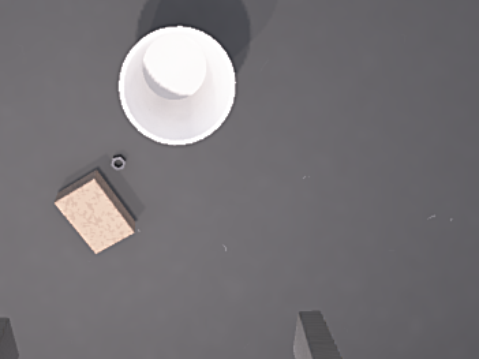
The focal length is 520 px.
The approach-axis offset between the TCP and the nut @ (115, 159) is 0.349 m.
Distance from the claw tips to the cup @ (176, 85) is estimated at 0.357 m.
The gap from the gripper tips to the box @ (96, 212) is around 0.365 m.
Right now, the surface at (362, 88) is 0.411 m from the gripper tips.
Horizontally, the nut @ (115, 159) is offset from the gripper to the left.
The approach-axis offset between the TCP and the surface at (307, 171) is 0.361 m.
